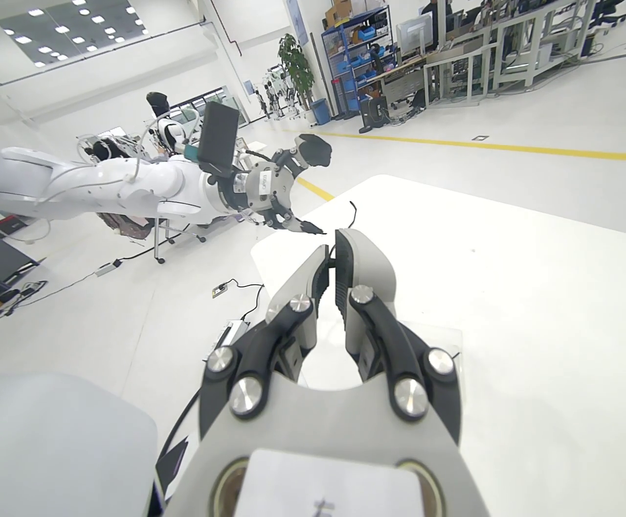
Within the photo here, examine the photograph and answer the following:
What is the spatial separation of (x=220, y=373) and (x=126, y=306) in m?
2.751

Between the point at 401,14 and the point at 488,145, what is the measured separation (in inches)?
151.88

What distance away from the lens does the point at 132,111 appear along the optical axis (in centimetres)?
505.6

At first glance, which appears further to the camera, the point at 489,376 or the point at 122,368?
the point at 122,368

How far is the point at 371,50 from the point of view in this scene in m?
3.986

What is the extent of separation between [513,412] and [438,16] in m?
4.987

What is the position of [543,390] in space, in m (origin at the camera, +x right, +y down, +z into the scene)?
(0.259, 0.181, 0.266)

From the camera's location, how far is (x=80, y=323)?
6.657 ft

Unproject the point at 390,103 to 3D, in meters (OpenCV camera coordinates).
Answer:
(1.019, -2.426, 3.801)

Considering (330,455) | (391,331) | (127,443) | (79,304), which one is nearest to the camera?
(330,455)

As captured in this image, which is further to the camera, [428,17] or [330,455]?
[428,17]

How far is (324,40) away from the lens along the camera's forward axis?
4.055 m

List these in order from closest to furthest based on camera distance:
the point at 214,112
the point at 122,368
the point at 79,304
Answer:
the point at 214,112, the point at 122,368, the point at 79,304

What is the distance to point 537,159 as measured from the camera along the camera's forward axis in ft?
5.772

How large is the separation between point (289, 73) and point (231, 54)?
1856 mm

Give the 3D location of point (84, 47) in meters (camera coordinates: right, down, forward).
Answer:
(-5.203, -4.091, 4.523)

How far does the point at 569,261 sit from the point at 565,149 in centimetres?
213.4

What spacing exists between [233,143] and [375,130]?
13.365ft

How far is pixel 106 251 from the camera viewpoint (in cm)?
320.1

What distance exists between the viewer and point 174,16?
15.930 ft

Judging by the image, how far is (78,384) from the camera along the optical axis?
0.256m

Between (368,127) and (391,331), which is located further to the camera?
(368,127)

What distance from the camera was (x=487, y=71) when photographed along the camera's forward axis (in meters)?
3.080
